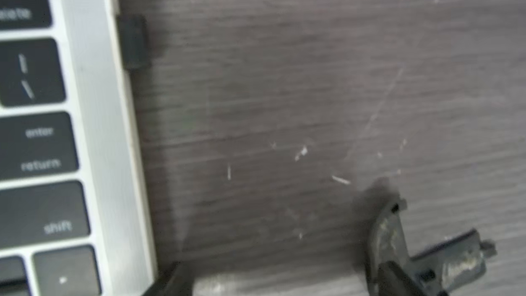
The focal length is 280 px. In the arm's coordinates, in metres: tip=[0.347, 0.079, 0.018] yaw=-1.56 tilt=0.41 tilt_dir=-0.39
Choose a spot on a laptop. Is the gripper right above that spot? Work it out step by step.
Laptop: at (27, 252)
Spot straight below the gripper: (286, 261)
Offset right in the picture ≈ -0.077 m
Offset up in the picture ≈ 0.014 m
Picture right, in the arm's axes = (cos(yaw), sin(yaw)) = (cos(-1.56), sin(-1.56)) = (0.011, -1.000)
Picture up, in the arm's axes = (-sin(yaw), cos(yaw)) = (1.000, 0.011)
Move = offset right × picture right + offset up × picture up = -0.077 × (0.011, -1.000) + 0.014 × (1.000, 0.011) = (0.013, 0.077) m
Target = tip + move = (0.347, 0.079) + (0.013, 0.077) = (0.360, 0.156) m
Length of the move = √(0.013² + 0.077²) = 0.078 m
Lined up (within 0.02 m)? 0.078 ≥ 0.02, so no
